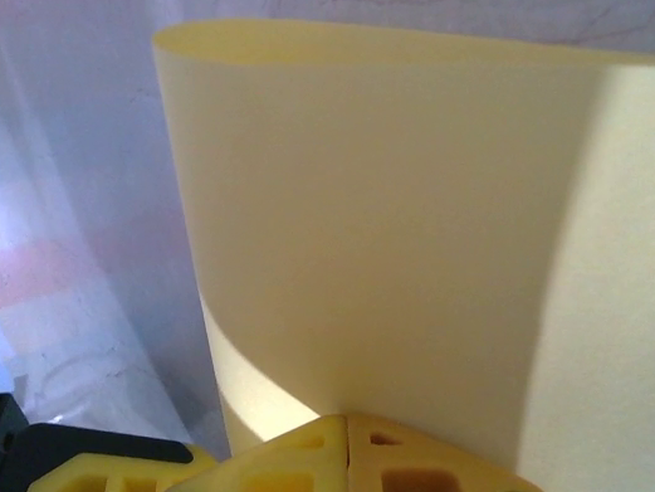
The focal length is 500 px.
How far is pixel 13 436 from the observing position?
0.470 feet

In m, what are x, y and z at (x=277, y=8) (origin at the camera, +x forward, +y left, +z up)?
(0.079, 0.008, 0.037)

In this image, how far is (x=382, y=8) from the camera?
6.6cm

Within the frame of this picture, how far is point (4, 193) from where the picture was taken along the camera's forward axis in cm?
21.5

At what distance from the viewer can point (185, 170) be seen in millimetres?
101

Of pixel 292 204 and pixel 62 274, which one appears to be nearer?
pixel 292 204

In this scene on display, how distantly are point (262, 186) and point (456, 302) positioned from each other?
0.037 meters

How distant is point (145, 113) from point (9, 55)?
0.086 m

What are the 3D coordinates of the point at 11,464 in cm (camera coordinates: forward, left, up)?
(10.8, 6.9, -4.8)

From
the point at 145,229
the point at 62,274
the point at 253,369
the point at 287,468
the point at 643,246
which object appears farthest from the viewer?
the point at 62,274

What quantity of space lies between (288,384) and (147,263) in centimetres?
6.1

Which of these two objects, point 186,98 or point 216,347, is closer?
point 186,98

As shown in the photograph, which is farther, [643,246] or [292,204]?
[292,204]

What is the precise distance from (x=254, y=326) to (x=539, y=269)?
59mm

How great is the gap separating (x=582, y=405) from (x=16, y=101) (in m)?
0.191

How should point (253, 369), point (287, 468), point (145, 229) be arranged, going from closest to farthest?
point (287, 468)
point (253, 369)
point (145, 229)

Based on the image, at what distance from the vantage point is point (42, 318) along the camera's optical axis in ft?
0.756

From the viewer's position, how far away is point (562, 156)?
51 mm

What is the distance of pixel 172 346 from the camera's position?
140mm

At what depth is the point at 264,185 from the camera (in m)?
0.083

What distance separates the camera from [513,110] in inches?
2.08

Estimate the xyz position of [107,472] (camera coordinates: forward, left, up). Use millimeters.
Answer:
(113, 51, -52)

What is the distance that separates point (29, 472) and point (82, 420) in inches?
5.41
